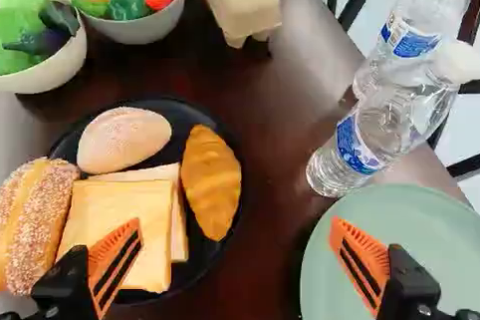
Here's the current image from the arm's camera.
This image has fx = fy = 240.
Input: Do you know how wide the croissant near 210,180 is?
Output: Approximately 6.6cm
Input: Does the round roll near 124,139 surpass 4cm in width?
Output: Yes
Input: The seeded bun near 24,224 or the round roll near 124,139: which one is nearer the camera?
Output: The seeded bun
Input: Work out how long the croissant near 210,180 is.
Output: Approximately 12.8cm
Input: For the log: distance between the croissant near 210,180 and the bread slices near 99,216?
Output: Approximately 11.9cm
